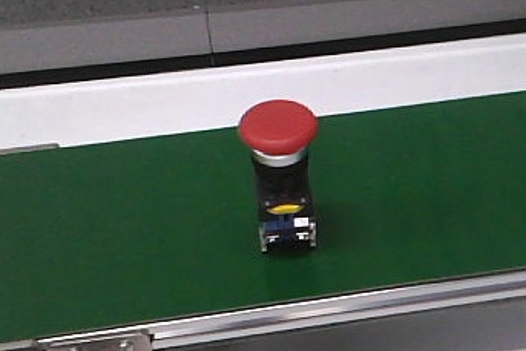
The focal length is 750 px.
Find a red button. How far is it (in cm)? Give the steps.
Location: (276, 126)
Edges: (239, 127), (316, 127)
Span in pixels = 316 - 239 = 77 px
Physical span: about 3.5 cm
Distance from the camera = focal length * physical span / span in pixels = 750 * 3.5 / 77 = 34.1 cm
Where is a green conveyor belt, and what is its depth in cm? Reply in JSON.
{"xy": [55, 241], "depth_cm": 41.3}
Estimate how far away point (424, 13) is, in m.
0.64
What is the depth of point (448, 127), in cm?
46.7
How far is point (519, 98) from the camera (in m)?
0.48
